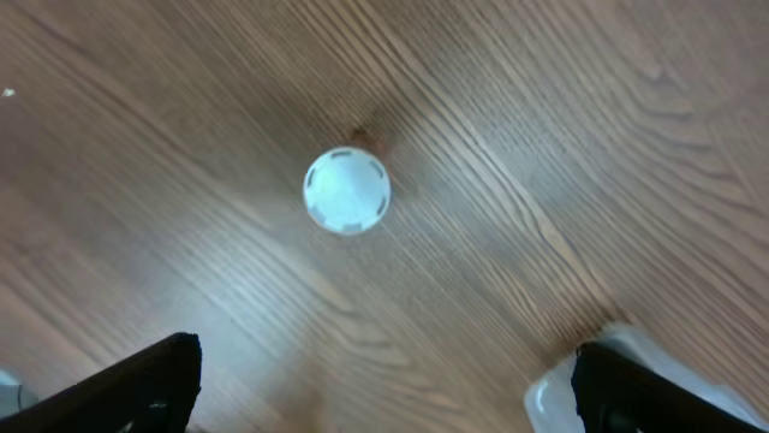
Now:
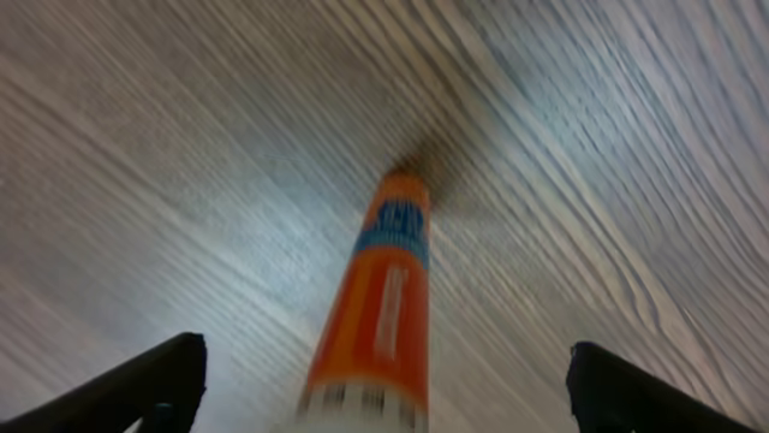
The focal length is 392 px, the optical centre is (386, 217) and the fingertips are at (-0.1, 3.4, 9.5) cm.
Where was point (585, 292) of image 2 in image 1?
[490, 212]
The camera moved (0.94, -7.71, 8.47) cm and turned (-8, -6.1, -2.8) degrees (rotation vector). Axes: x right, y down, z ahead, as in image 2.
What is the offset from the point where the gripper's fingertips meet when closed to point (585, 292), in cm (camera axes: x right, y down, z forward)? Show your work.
Same point in image 1: (490, 212)
Lens distortion: small
Corrected for the turn = (490, 212) rotated by (8, 6.1, 2.8) degrees = (539, 162)
Disparity in y = 162 - 292 = -130 px
Pixels from centre = 162 - 217 = -55 px
Depth = (focal length · move down - pixels from centre · move ahead) / disparity = (392 · (-7.71) - (-55) · 8.47) / (-130) = (-3022.32 - (-465.85)) / (-130) = -2556.47 / (-130) = 19.7 cm
Right of the camera ≈ 10.2 cm
Down from the camera ≈ 3.8 cm
Offset = (right, down, depth) - fingertips = (10.2, 3.8, 19.7) - (-0.1, 3.4, 9.5) = (10.3, 0.4, 10.2) cm
Is that point where the fingertips would close? no
